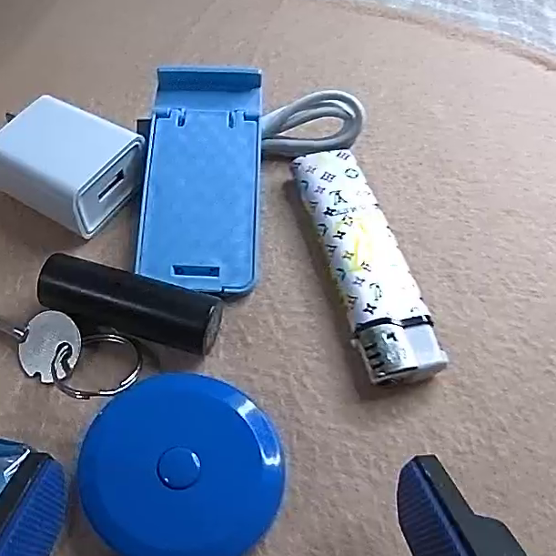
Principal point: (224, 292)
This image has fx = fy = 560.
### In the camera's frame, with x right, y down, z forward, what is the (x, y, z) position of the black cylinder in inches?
(-0.9, -0.1, 5.8)

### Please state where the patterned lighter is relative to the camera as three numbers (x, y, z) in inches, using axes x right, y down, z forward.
(1.7, 0.1, 5.8)

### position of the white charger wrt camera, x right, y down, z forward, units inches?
(-2.0, -1.9, 6.5)

